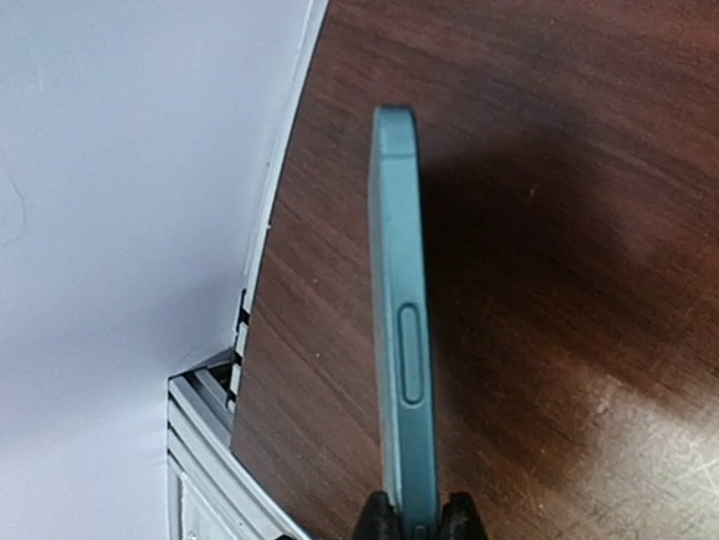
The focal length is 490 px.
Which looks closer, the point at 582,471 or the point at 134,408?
the point at 582,471

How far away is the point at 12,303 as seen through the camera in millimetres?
199

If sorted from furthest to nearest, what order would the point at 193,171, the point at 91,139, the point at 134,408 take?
the point at 134,408, the point at 193,171, the point at 91,139

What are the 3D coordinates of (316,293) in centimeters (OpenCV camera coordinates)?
(-1.7, 0.9, 19.2)

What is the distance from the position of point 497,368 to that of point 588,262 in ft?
0.143

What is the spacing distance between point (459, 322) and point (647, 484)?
0.076 meters

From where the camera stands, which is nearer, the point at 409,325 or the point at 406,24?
the point at 409,325

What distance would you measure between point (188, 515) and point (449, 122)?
1.106 ft

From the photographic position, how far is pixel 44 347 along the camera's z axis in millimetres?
224

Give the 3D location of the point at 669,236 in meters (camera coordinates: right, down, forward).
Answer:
(0.075, -0.008, 0.103)

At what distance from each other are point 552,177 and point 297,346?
127 mm

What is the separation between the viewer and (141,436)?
31.0 centimetres

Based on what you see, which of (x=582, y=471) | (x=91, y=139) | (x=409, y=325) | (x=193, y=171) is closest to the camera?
(x=409, y=325)

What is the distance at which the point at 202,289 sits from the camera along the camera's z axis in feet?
0.933

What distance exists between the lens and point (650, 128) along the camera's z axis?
4.02 inches

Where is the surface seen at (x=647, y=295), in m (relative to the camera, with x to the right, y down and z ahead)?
(0.072, 0.007, 0.109)

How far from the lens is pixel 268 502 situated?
0.251 meters

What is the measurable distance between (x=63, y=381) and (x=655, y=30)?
306 mm

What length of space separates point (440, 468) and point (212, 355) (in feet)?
0.656

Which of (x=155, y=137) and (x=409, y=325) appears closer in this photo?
(x=409, y=325)

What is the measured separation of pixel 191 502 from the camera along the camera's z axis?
0.317 m

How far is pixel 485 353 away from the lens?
145 millimetres

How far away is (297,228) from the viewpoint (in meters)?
0.193
